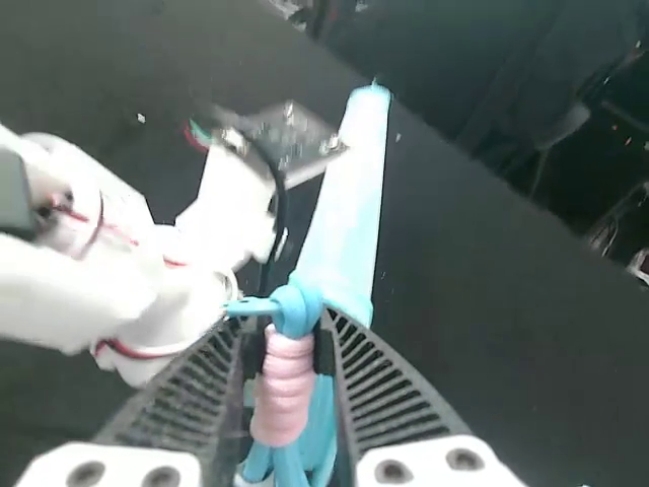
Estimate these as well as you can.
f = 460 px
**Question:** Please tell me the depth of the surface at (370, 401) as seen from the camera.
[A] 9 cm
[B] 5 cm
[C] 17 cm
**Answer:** A

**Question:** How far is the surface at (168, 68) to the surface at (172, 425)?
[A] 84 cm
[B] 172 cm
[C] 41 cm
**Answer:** C

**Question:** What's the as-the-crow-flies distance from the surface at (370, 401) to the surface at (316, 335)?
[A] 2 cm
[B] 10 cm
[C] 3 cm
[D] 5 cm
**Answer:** C

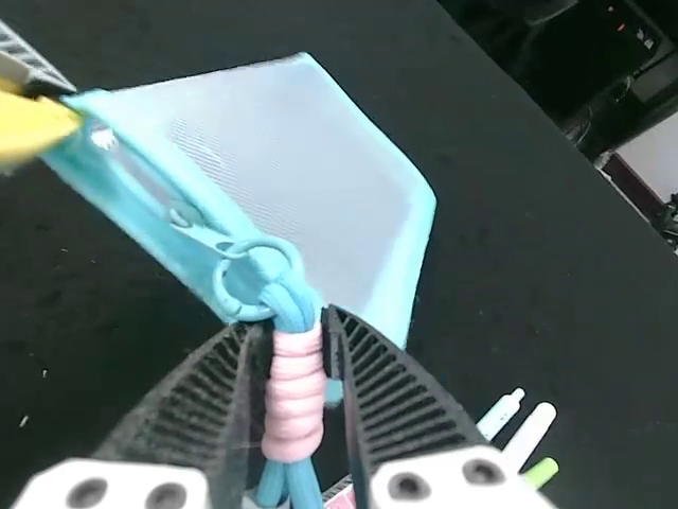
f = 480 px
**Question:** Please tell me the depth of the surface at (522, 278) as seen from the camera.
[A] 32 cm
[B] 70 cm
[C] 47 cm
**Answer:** A

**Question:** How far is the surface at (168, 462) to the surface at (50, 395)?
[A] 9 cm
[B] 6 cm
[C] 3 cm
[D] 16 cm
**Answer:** D

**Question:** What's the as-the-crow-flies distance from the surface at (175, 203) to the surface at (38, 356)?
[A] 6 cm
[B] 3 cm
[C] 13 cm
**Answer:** C

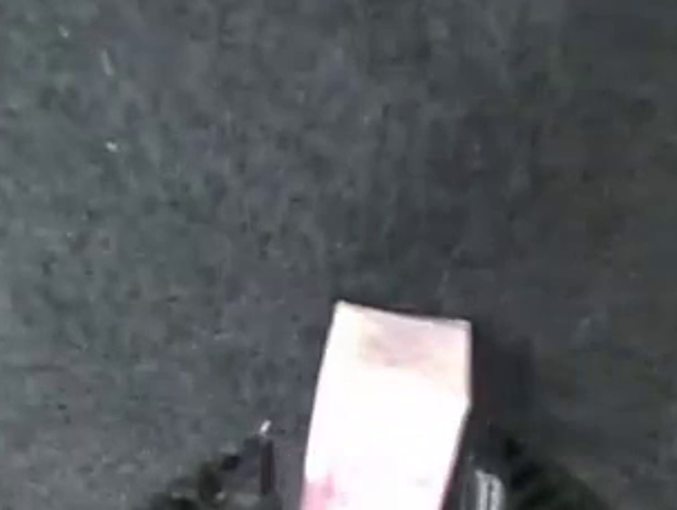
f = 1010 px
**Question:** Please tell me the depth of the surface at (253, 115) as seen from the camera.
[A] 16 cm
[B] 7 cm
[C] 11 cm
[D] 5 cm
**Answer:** C

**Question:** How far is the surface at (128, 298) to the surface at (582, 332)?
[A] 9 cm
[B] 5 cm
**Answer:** B

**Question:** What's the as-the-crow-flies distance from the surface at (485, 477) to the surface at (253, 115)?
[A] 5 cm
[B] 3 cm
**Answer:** A

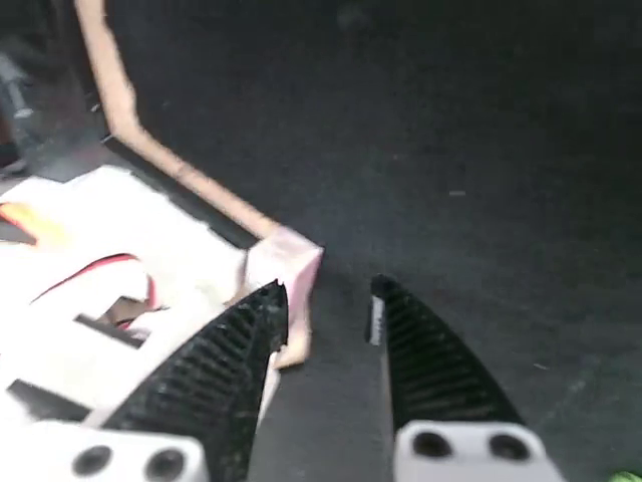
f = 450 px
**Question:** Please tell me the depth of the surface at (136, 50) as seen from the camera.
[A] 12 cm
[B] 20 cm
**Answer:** A

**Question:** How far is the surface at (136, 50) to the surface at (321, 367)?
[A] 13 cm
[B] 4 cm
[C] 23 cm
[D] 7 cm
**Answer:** A

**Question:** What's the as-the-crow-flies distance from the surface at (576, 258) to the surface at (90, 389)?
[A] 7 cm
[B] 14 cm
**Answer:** B

